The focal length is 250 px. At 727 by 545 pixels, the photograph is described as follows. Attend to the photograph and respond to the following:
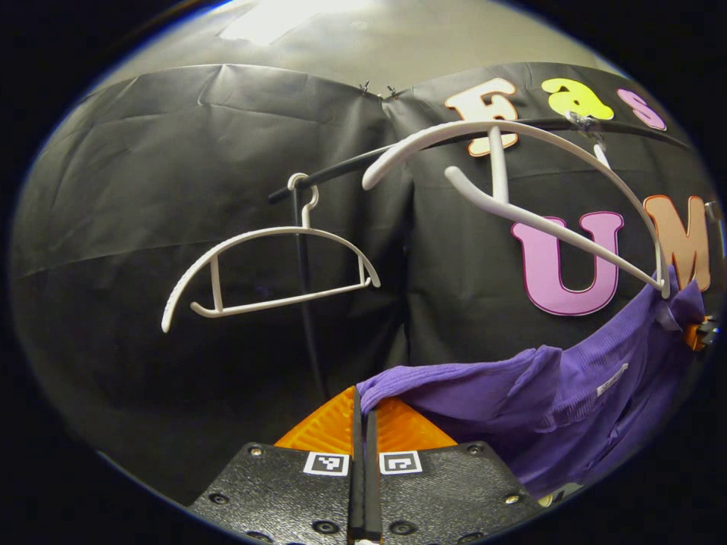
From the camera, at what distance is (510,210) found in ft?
0.27

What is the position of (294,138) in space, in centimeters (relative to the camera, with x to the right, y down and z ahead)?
(-17.4, -38.4, 51.0)

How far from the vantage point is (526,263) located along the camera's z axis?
0.52 m

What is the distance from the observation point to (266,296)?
0.42 m

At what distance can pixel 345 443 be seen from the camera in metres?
0.07

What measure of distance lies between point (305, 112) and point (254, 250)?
0.51m

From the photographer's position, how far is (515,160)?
51.1 centimetres

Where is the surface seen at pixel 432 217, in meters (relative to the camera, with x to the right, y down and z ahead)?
(0.216, -0.197, 0.726)

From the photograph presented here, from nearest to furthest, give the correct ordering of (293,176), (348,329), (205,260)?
(205,260) < (293,176) < (348,329)

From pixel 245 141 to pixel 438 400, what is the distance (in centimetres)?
59.0

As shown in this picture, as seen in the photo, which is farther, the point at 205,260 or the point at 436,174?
the point at 436,174

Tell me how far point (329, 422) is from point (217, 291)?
15.7cm

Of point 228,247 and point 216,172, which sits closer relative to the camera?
point 228,247

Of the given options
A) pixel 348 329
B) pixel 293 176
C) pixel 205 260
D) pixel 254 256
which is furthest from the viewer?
pixel 348 329

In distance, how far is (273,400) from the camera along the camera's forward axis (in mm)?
443

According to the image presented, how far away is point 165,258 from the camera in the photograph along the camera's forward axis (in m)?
0.30

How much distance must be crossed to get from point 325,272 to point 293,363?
0.24 meters

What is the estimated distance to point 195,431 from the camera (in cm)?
30.8

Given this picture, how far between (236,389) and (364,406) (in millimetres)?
432

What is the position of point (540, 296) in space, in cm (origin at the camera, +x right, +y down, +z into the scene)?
(44.8, 6.6, 49.4)

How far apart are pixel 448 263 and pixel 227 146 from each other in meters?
0.67

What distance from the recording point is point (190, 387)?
326mm
